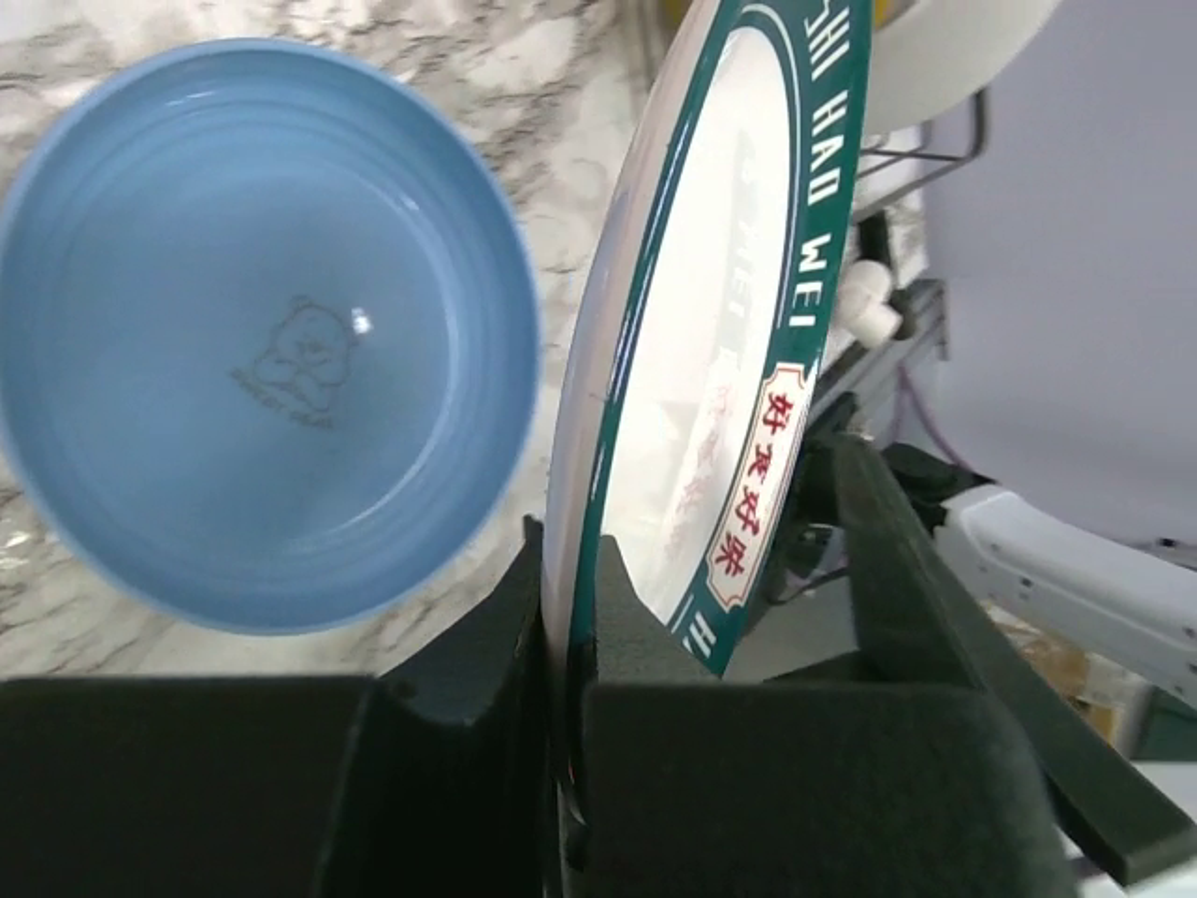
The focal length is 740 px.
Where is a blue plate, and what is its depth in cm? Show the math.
Location: (272, 326)
Opposite edges: (269, 42), (269, 631)
Size in the image = 631 - 42 = 589 px
True size ≈ 18.9 cm
Distance from the camera = focal length × true size / size in the image = 740 × 18.9 / 589 = 23.7 cm
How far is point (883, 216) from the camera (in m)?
0.604
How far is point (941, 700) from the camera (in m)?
0.035
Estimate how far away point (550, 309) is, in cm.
38.3
